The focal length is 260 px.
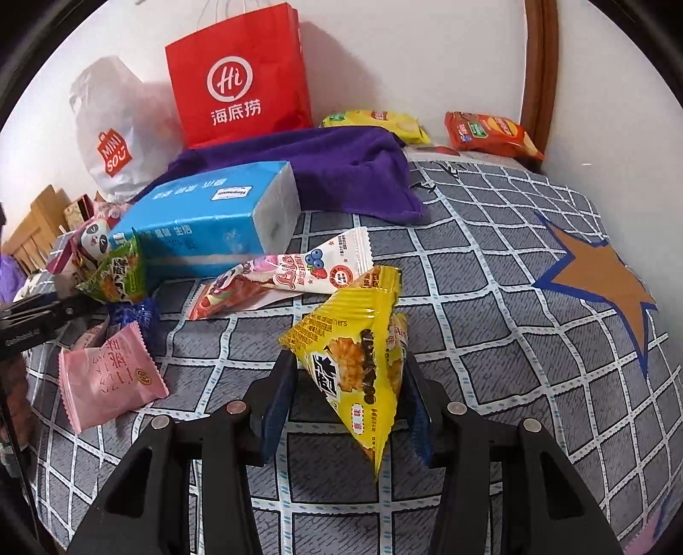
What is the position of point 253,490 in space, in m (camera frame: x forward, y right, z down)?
(0.086, -0.041, 0.088)

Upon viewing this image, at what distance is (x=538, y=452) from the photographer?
0.159ft

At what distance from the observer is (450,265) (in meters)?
0.172

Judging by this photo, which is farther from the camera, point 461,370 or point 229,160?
point 229,160

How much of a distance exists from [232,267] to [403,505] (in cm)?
17.4

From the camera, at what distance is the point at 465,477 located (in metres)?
0.046

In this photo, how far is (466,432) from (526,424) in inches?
0.87

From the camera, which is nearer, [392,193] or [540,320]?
[540,320]

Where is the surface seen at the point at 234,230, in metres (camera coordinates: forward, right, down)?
(0.146, -0.068, -0.037)

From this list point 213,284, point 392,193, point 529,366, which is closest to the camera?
point 529,366

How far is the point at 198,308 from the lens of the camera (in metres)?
0.148

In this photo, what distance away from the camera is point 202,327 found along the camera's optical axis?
0.497ft

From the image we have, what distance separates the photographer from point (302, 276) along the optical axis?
0.148 meters

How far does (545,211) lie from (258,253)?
301 millimetres

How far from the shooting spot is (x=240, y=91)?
0.309 m

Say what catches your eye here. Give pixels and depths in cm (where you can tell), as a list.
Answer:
- pink packet [107,380]
- checked blanket [491,342]: 12.8 cm
- yellow snack packet [359,354]: 7.8 cm
- berry-print packet [299,273]: 14.8 cm

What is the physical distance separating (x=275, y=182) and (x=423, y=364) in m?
0.148

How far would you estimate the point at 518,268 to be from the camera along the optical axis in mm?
166
